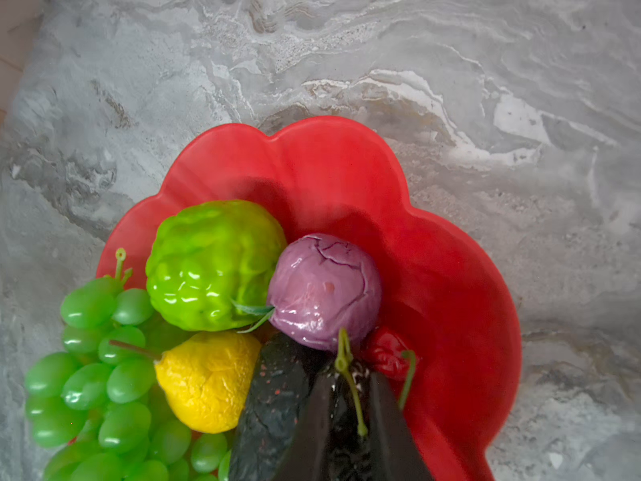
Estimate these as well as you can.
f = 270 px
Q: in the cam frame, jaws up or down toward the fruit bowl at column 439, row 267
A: Up in the wrist-cam view.
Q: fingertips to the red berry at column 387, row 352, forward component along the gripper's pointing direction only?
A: 26 mm along the approach axis.
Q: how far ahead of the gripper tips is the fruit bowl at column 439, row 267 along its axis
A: Something like 38 mm.
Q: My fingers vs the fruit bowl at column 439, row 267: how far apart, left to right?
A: Approximately 42 mm to the right.
